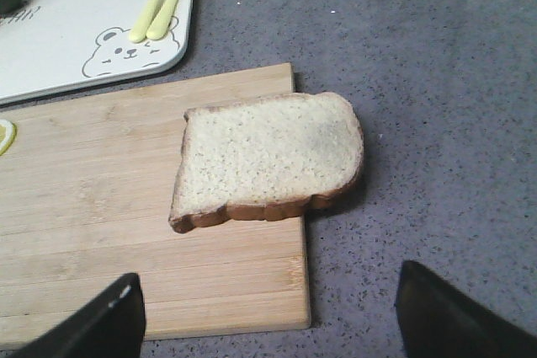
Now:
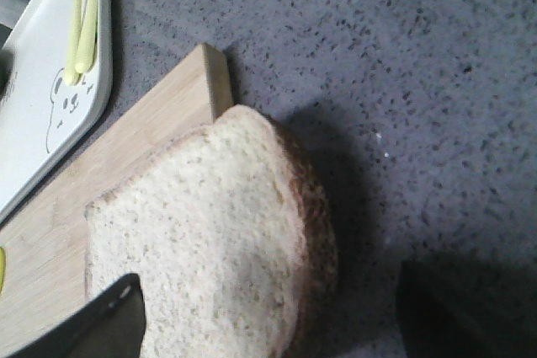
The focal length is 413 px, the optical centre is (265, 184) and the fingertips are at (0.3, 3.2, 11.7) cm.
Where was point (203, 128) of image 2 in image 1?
[305, 95]
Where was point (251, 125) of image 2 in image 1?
[338, 102]
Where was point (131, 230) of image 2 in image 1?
[236, 128]
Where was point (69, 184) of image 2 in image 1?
[134, 99]
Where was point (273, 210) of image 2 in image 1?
[346, 135]
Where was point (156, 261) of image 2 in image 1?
[257, 144]
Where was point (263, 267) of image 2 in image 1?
[337, 155]
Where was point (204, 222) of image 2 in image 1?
[299, 133]
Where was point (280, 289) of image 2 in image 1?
[345, 164]
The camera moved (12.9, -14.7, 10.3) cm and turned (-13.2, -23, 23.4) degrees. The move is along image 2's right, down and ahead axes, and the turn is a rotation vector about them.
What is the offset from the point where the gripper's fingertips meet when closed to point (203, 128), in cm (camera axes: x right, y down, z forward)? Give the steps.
Same point in image 1: (305, 95)
Lens distortion: small
Corrected for the turn = (305, 95) rotated by (13.2, 23, -23.4) degrees = (425, -76)
Disparity in x = 425 - 203 = 222 px
Pixels from centre = 425 - 265 = 160 px
Depth = (focal length · move right - pixels from centre · move ahead) / disparity = (413 · 12.9 - 160 · 10.3) / 222 = (5327.7 - 1648) / 222 = 3679.7 / 222 = 16.6 cm
Right of the camera = (x - centre x) · depth / focal length = (203 - 265) · 16.6 / 413 = -2.5 cm
Down from the camera = (y - centre y) · depth / focal length = (128 - 184) · 16.6 / 413 = -2.3 cm
Offset = (right, down, depth) - fingertips = (-2.5, -2.3, 16.6) - (0.3, 3.2, 11.7) = (-2.8, -5.5, 4.9) cm
Would the fingertips close on that exact spot? no
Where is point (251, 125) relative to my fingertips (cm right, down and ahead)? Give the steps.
Same point in image 1: (338, 102)
Lens distortion: small
Corrected for the turn = (338, 102) rotated by (13.2, 23, -23.4) degrees = (470, -93)
Disparity in x = 470 - 251 = 219 px
Pixels from centre = 470 - 265 = 205 px
Depth = (focal length · move right - pixels from centre · move ahead) / disparity = (413 · 12.9 - 205 · 10.3) / 219 = (5327.7 - 2111.5) / 219 = 3216.2 / 219 = 14.7 cm
Right of the camera = (x - centre x) · depth / focal length = (251 - 265) · 14.7 / 413 = -0.5 cm
Down from the camera = (y - centre y) · depth / focal length = (125 - 184) · 14.7 / 413 = -2.1 cm
Offset = (right, down, depth) - fingertips = (-0.5, -2.1, 14.7) - (0.3, 3.2, 11.7) = (-0.8, -5.3, 3.0) cm
Would the fingertips close on that exact spot? no
